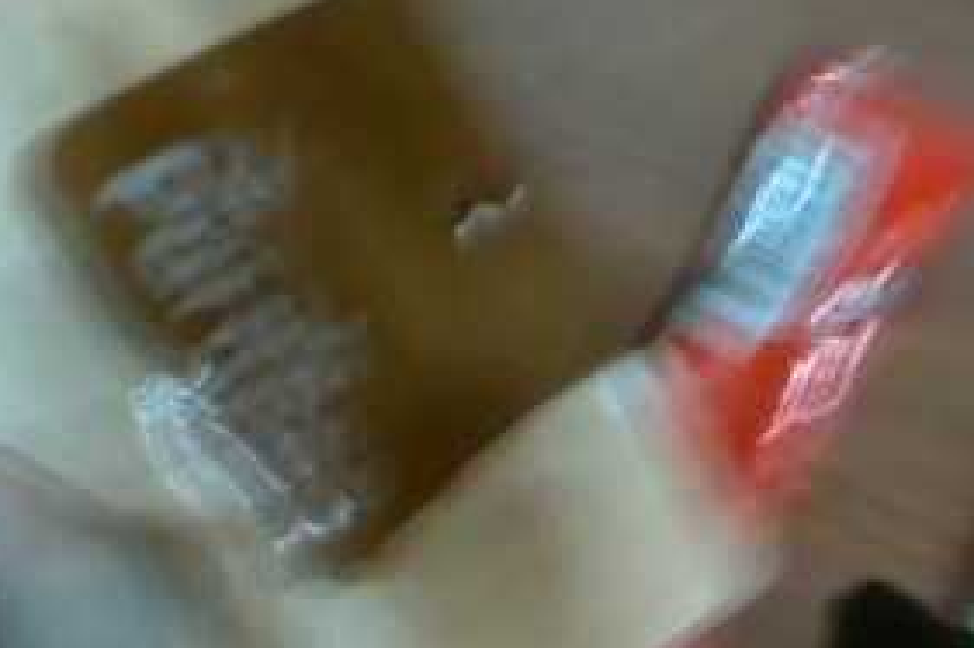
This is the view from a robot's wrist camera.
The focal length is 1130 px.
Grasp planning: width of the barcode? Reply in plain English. Somewhere near 1.9 cm.
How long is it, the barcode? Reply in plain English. around 3.4 cm
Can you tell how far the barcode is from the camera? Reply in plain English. Approximately 17.8 cm.
